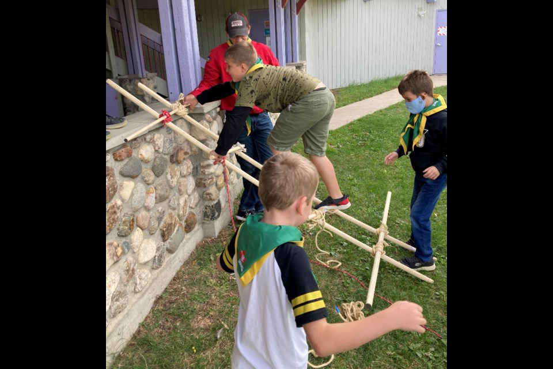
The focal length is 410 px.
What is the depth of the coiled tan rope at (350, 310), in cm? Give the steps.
Edge pixels: (336, 309), (363, 309)
True size ≈ 16.3 cm
Size in the image = 363 - 336 = 27 px
Depth = focal length * true size / size in the image = 410 * 16.3 / 27 = 247.5 cm
